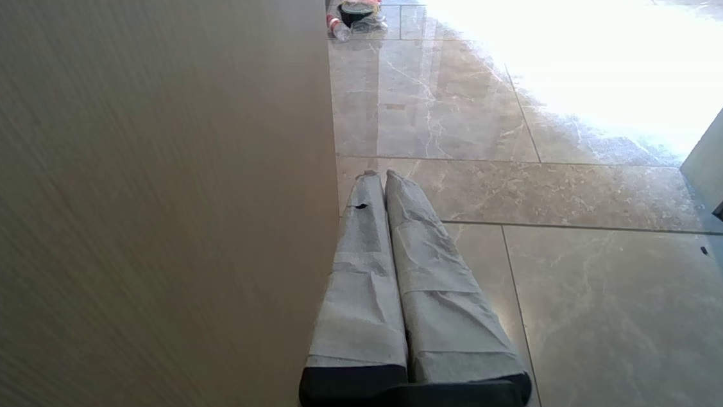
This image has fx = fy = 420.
Estimate the camera's range to the spot at pixel (x=457, y=168). Give it in cm. Answer: 121 centimeters
Range to the spot at pixel (x=63, y=6) in cm? Answer: 13 centimeters
Which is closer to where the photo was taken from, the spot at pixel (x=650, y=84) or the spot at pixel (x=378, y=4)? Answer: the spot at pixel (x=650, y=84)
Distance of the spot at pixel (x=431, y=79) from the lens in cm? Answer: 158 centimeters
